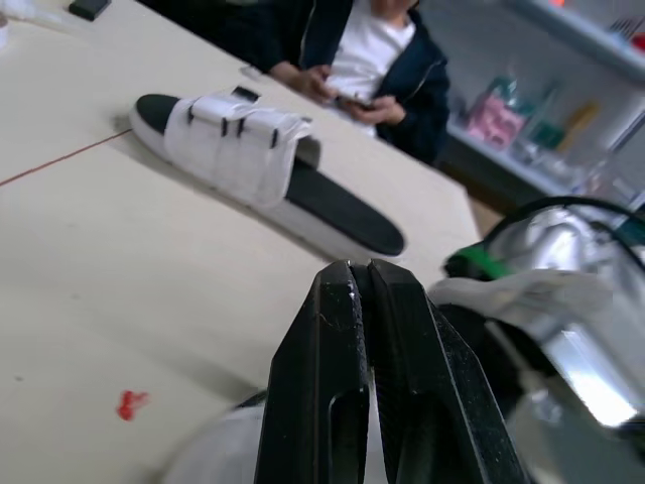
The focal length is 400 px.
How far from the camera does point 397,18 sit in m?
1.10

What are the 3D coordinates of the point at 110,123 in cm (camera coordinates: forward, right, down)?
(34.2, -18.6, -10.3)

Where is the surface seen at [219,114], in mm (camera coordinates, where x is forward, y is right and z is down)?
(304, -80, -98)

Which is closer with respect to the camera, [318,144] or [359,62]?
[318,144]

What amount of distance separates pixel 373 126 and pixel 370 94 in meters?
0.10

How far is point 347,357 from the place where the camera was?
60 millimetres

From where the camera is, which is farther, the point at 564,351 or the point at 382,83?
the point at 382,83

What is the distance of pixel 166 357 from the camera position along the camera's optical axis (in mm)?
201

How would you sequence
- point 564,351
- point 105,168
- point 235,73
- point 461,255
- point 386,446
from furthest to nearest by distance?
point 235,73 > point 105,168 > point 461,255 > point 564,351 > point 386,446

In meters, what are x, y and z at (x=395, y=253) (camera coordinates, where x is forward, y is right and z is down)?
(0.340, 0.061, 0.010)

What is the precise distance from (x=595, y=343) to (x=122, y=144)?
1.120 ft

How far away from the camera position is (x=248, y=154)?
1.022 ft

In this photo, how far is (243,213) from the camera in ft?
1.08

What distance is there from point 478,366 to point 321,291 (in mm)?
29

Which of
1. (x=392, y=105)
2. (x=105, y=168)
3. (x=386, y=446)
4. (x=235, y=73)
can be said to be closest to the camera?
(x=386, y=446)

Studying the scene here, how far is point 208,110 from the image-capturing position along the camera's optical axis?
11.99 inches

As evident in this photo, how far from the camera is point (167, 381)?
191 millimetres

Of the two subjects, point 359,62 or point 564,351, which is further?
point 359,62

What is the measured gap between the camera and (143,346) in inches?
7.86

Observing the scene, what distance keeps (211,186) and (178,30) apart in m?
0.46

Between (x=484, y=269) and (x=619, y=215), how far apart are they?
0.273ft

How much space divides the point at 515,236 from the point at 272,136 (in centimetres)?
19.0

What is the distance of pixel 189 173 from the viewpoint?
12.87 inches
